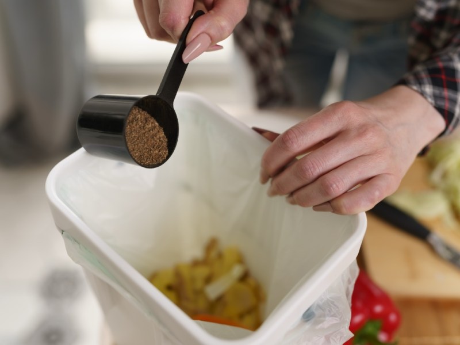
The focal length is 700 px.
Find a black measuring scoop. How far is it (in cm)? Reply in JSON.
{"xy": [136, 119], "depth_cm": 37.9}
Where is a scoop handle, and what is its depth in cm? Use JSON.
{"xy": [176, 66], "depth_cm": 39.0}
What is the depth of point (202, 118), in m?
0.447
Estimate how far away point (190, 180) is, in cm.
48.6
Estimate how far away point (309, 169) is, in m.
0.368
